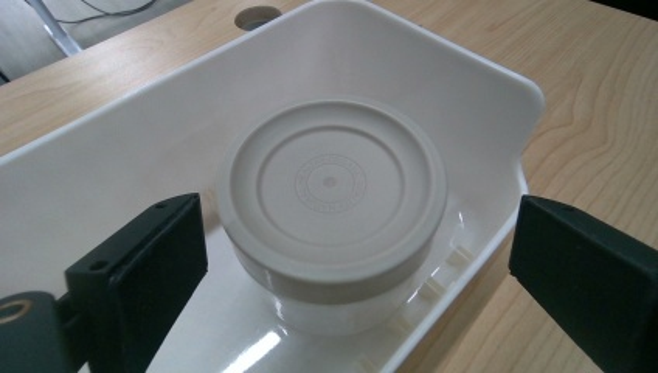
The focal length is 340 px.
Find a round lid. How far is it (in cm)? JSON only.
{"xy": [332, 176], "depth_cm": 12.2}
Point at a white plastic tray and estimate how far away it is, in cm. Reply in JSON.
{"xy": [134, 156], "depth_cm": 15.5}
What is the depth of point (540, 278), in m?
0.083
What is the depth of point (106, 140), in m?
0.143
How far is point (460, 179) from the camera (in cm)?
19.4
